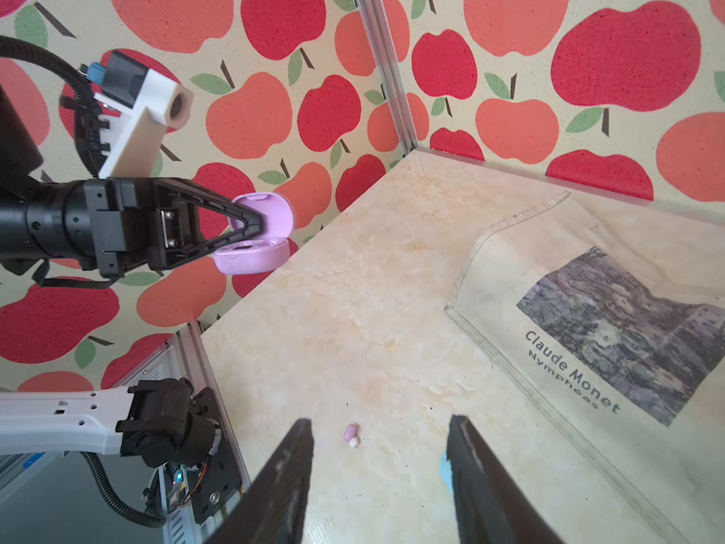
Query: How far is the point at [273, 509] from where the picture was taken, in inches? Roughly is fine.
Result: 3 in.
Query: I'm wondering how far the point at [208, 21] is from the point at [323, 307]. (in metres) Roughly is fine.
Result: 0.53 m.
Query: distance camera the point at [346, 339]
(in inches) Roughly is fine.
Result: 21 in.
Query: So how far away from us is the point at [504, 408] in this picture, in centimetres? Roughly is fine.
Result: 38 cm.
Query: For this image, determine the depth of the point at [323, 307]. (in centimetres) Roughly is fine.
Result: 62 cm.
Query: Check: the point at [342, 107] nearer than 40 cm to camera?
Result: No.
